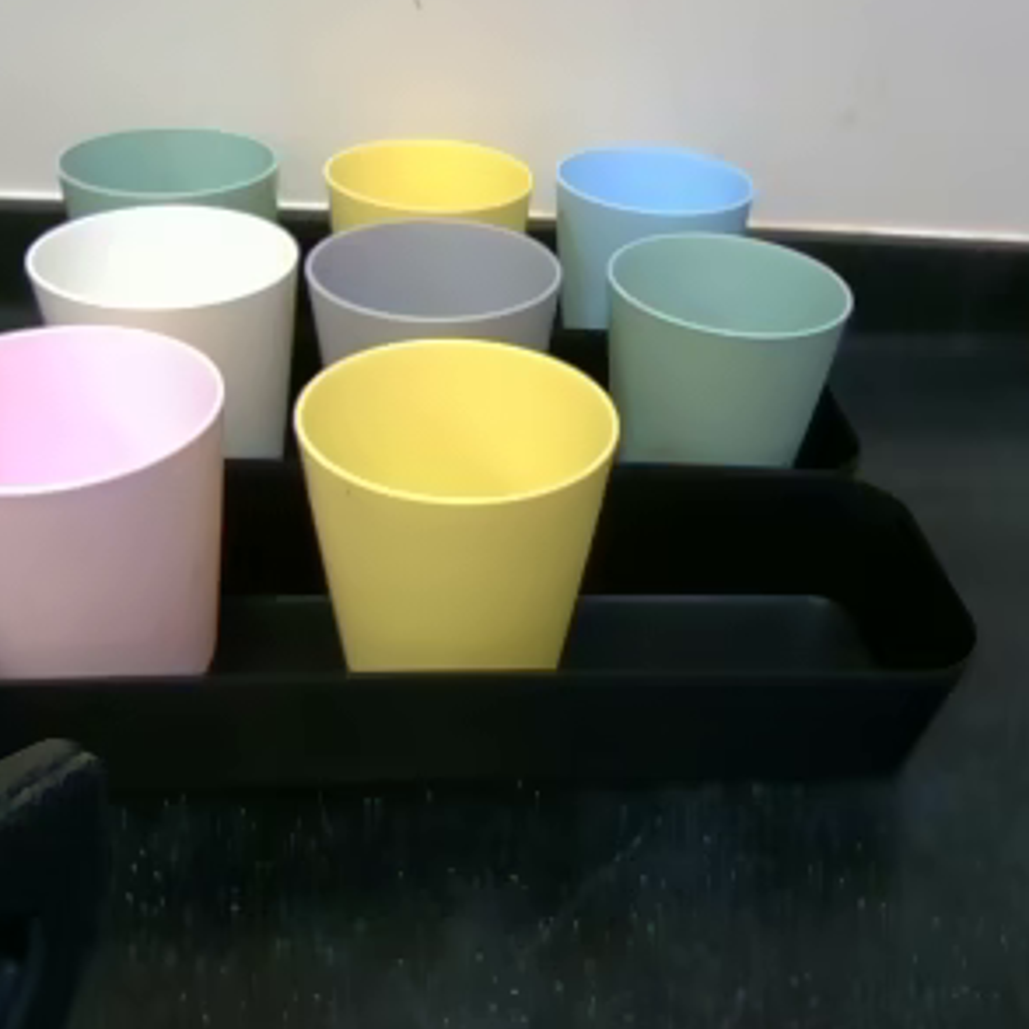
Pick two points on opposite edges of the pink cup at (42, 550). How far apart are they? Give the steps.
Real size ≈ 8.7 cm
Endpoints: (42, 327), (42, 677)
Size in the image = 677 − 327 = 350 px
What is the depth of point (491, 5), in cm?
42.4
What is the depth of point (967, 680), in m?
0.334
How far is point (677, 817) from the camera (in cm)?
28.4
